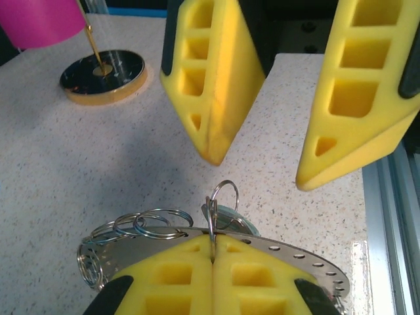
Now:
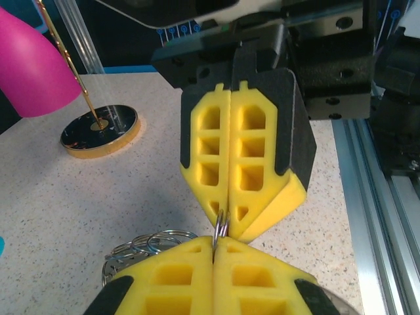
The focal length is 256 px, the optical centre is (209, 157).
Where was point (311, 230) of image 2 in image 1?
[324, 201]
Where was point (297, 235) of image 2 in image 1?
[309, 205]
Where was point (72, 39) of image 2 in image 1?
out of view
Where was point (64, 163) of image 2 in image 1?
[63, 108]
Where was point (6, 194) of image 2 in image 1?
[1, 135]
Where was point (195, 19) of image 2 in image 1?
moved
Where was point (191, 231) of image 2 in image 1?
[198, 191]
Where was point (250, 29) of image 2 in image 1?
moved
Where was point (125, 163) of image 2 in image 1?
[129, 114]
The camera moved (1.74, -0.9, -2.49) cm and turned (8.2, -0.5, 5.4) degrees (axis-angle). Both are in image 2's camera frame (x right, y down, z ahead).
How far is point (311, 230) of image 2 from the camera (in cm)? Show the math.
Match in image 1: (324, 201)
Lens distortion: small
With the camera's turn undone = (324, 201) rotated by (-8.2, 0.5, -5.4) degrees = (336, 228)
Parallax in x = 336 - 311 = 25 px
Pixels from centre = 336 - 209 = 127 px
Depth = (focal length * move right - pixels from centre * move ahead) / parallax = (256 * 1.74 - 127 * (-2.49)) / 25 = (445.44 - (-316.23)) / 25 = 761.67 / 25 = 30.5 cm
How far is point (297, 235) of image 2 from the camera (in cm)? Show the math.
Match in image 1: (309, 205)
Lens distortion: small
With the camera's turn undone = (309, 205) rotated by (-8.2, 0.5, -5.4) degrees = (321, 234)
Parallax in x = 321 - 297 = 24 px
Pixels from centre = 321 - 209 = 112 px
Depth = (focal length * move right - pixels from centre * move ahead) / parallax = (256 * 1.74 - 112 * (-2.49)) / 24 = (445.44 - (-278.88)) / 24 = 724.32 / 24 = 30.2 cm
